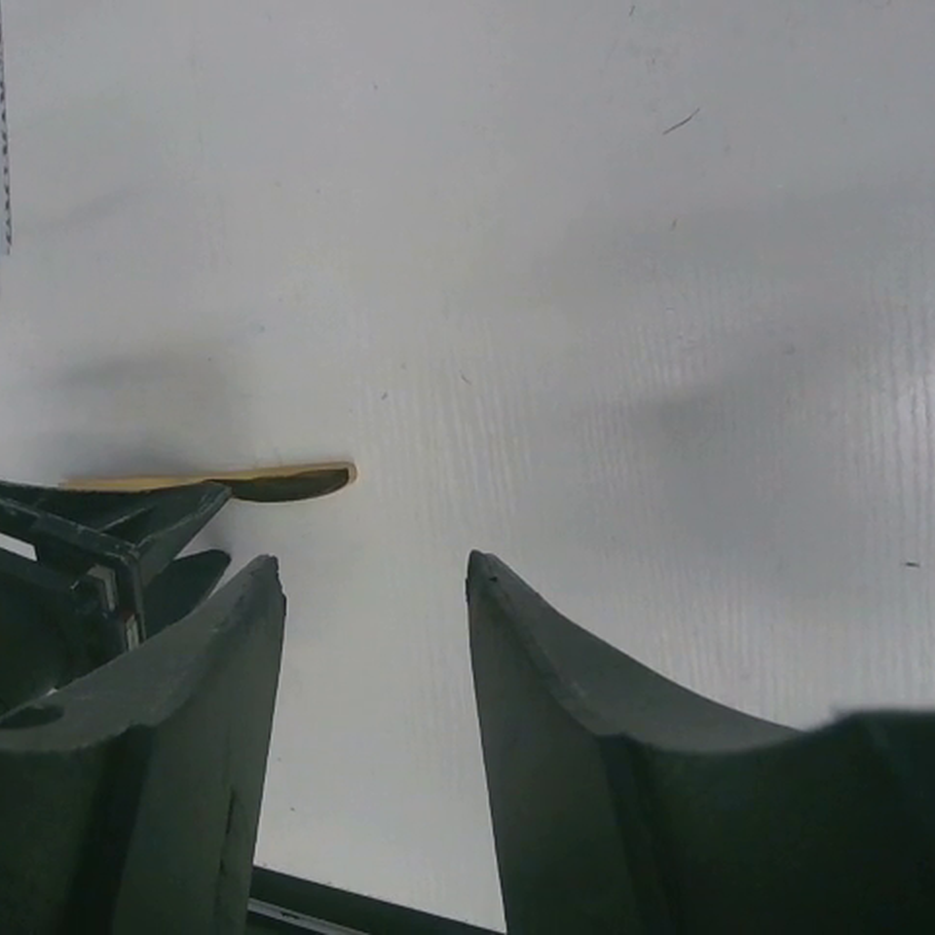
Q: Tell the distance of the fingers tips to the gold utensil seen at 304,482. [cm] Roughly is fine.
A: 23
